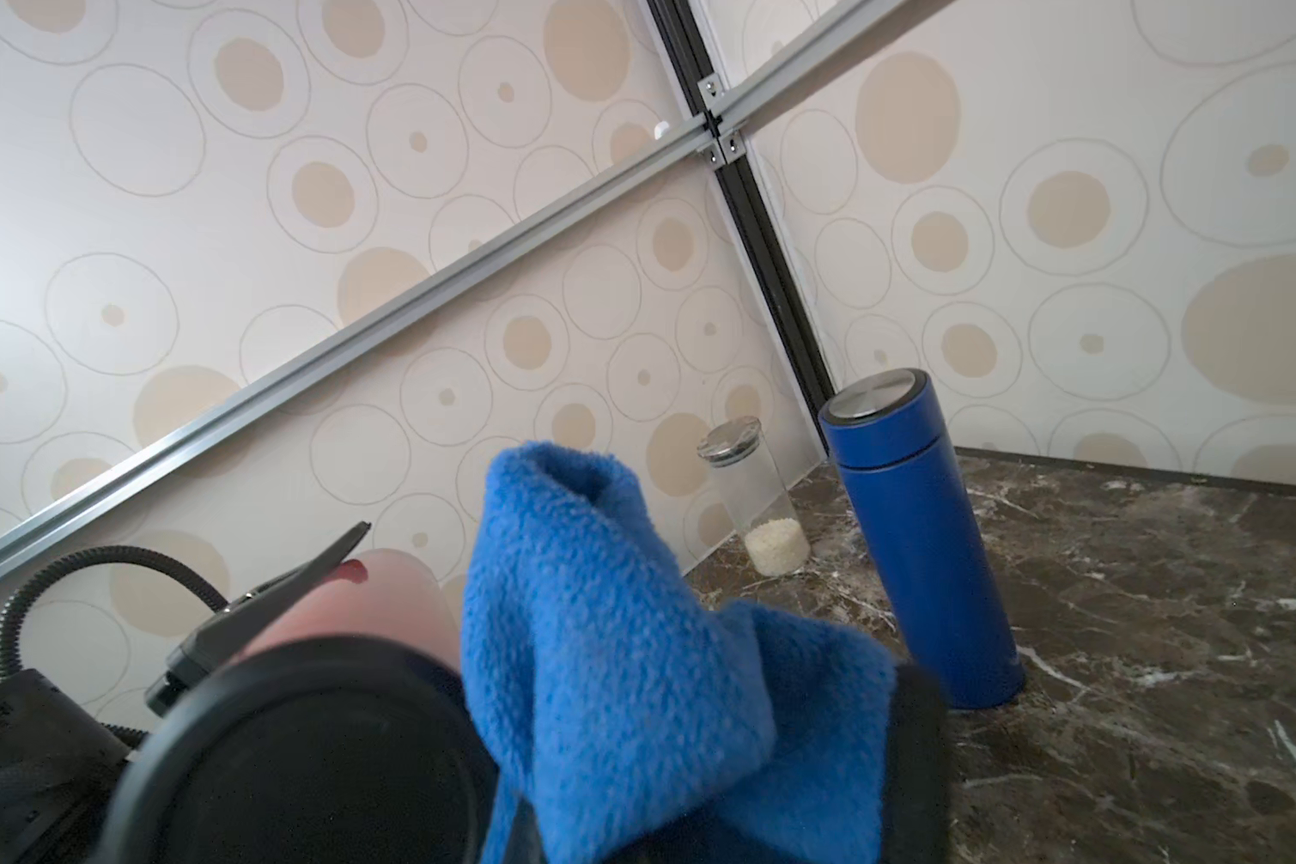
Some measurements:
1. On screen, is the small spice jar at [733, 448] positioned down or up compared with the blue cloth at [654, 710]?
up
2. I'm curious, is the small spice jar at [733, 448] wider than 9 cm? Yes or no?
no
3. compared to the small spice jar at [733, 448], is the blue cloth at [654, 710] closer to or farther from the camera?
closer
